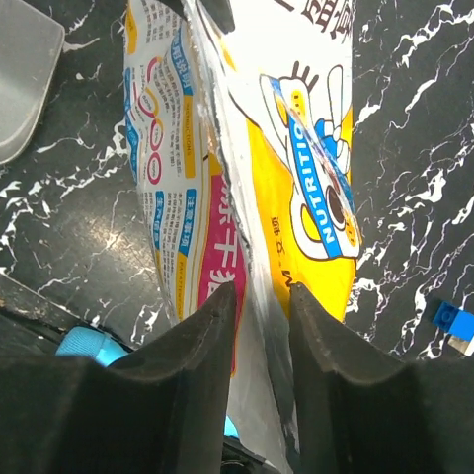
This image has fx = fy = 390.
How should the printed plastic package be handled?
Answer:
It should be gripped gently so that the thin plastic does not tear.
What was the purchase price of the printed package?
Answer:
The photo cannot show its price.
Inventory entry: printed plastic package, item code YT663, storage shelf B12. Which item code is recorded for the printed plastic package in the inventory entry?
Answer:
The recorded item code is YT663.
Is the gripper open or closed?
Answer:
The gripper is partly open, with a gap between its two dark fingers.
What distance along the pointing axis separates the jaws from the small blue block seen at (443, 314)? Measure in inches.
Answer:
6.4 inches.
